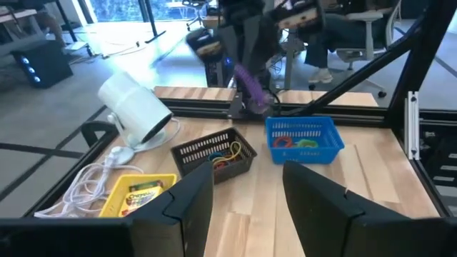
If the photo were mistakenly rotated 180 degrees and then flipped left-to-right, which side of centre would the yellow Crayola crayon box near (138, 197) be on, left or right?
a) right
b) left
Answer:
b
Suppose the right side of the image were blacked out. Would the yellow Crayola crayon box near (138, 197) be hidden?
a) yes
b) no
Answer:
b
